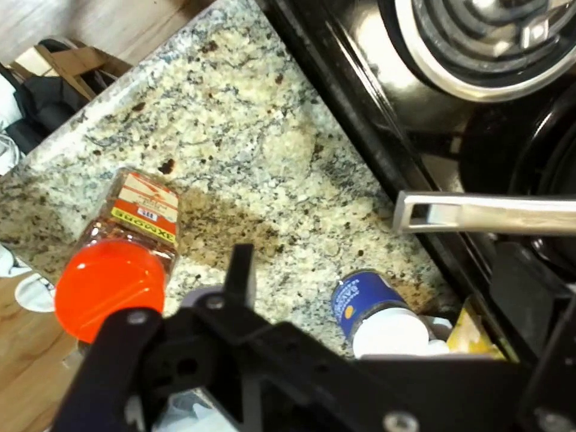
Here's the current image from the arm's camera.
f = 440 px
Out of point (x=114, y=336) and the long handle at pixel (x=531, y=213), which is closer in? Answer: point (x=114, y=336)
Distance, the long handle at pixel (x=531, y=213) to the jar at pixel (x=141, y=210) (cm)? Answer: 23.8 centimetres
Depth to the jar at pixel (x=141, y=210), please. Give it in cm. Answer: 29.2 centimetres
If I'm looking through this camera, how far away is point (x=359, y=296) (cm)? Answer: 39.8 centimetres
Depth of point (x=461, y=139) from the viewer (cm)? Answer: 34.7 centimetres
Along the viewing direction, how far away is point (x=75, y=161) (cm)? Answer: 34.8 centimetres
